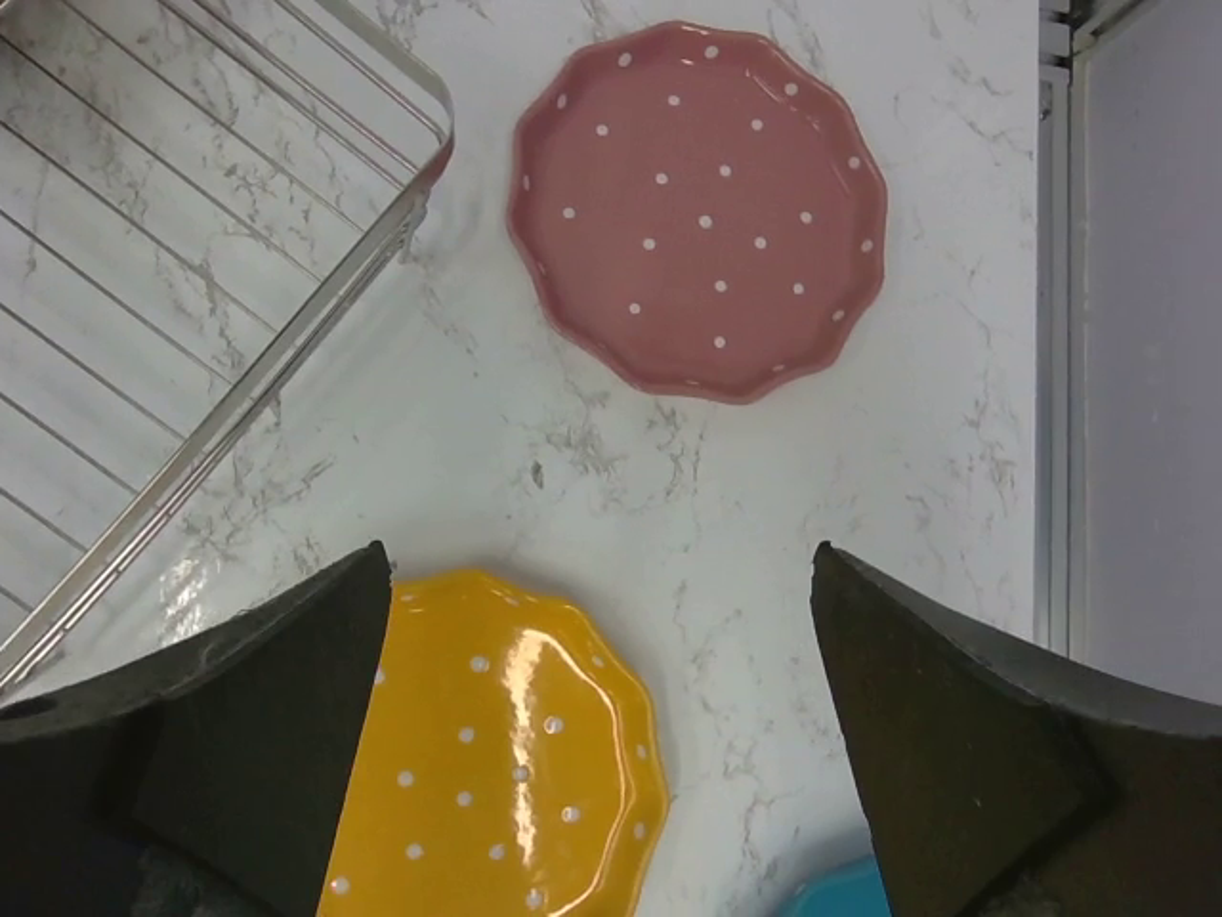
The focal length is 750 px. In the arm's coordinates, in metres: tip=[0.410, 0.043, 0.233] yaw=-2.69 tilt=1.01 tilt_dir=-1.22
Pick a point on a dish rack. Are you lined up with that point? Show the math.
Dish rack: pixel (218, 163)
Going straight down, the gripper lands at: (529, 562)
Error right in the picture ≈ -0.151 m
Error up in the picture ≈ 0.190 m
Picture right, in the arm's axes = (cos(yaw), sin(yaw)) = (cos(-2.69), sin(-2.69)) = (-0.900, -0.436)
Picture up, in the arm's axes = (-sin(yaw), cos(yaw)) = (0.436, -0.900)
Move = error right × picture right + error up × picture up = -0.151 × (-0.900, -0.436) + 0.190 × (0.436, -0.900) = (0.219, -0.105) m
New position = tip + move = (0.410, 0.043) + (0.219, -0.105) = (0.629, -0.062) m
Length of the move = √(0.219² + (-0.105)²) = 0.243 m
Lined up (within 0.02 m)? 0.243 ≥ 0.02, so no
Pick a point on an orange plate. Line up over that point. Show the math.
Orange plate: pixel (506, 788)
Going straight down, the gripper lands at: (529, 562)
Error right in the picture ≈ -0.010 m
Error up in the picture ≈ -0.103 m
Picture right, in the arm's axes = (cos(yaw), sin(yaw)) = (cos(-2.69), sin(-2.69)) = (-0.900, -0.436)
Picture up, in the arm's axes = (-sin(yaw), cos(yaw)) = (0.436, -0.900)
Move = error right × picture right + error up × picture up = -0.010 × (-0.900, -0.436) + (-0.103) × (0.436, -0.900) = (-0.036, 0.097) m
New position = tip + move = (0.410, 0.043) + (-0.036, 0.097) = (0.374, 0.140) m
Length of the move = √((-0.036)² + 0.097²) = 0.103 m
Lined up before moving (within 0.02 m)? 0.103 ≥ 0.02, so no
